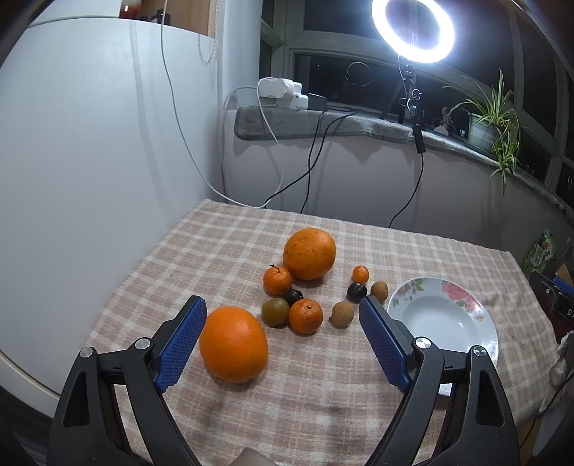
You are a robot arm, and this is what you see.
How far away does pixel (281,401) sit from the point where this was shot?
roughly 16.6cm
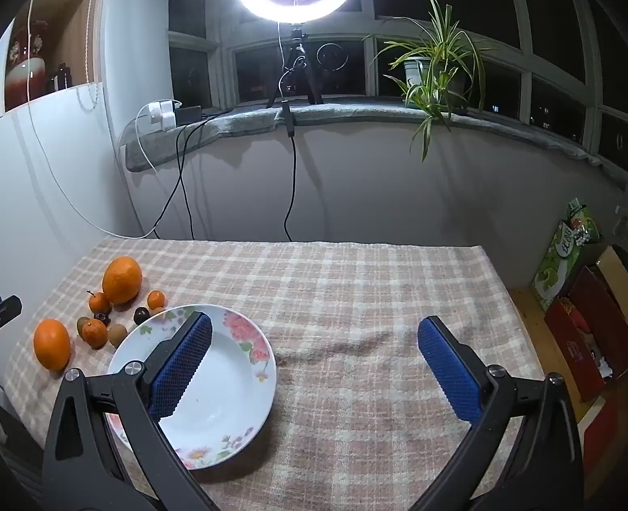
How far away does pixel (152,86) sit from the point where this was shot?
roughly 52.6cm
